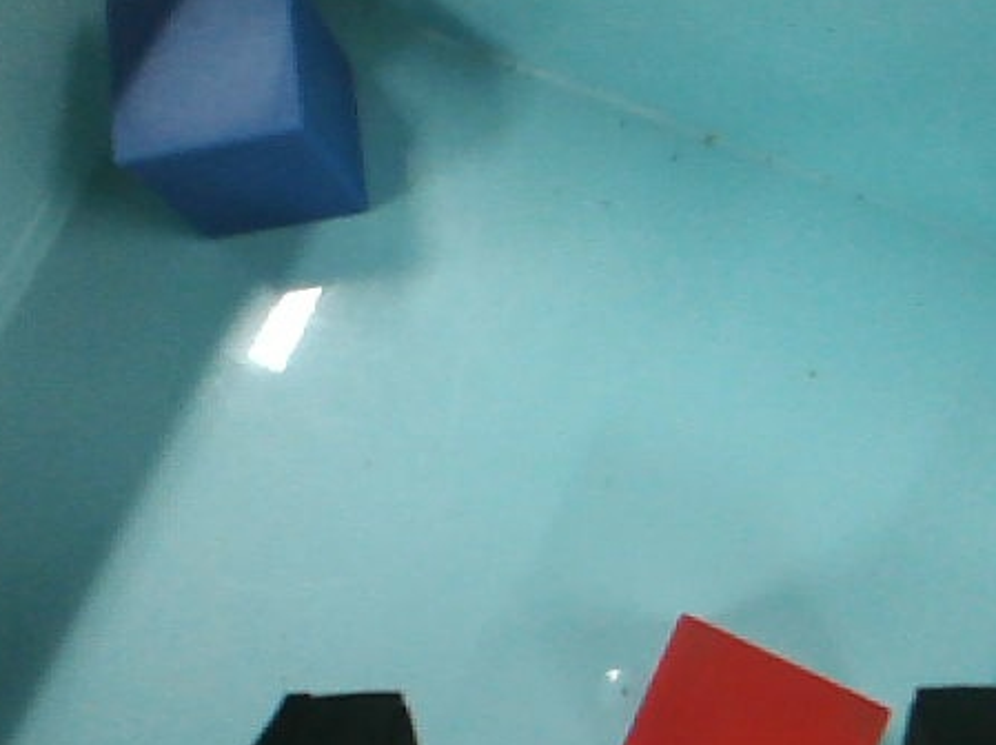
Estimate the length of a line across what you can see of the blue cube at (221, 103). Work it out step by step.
Physical span ~ 5.0 cm
Edges: (112, 117), (356, 87)
Apparent span = sqrt((356 - 112)**2 + (117 - 87)**2) = 246 px
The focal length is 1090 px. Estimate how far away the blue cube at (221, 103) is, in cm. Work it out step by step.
Distance = focal length * physical span / apparent span = 1090 * 5.0 / 246 = 22.2 cm
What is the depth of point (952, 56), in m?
0.172
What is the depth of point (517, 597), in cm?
21.7
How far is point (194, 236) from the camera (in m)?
0.236
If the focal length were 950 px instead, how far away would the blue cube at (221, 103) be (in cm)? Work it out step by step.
Distance = focal length * physical span / apparent span = 950 * 5.0 / 246 = 19.3 cm
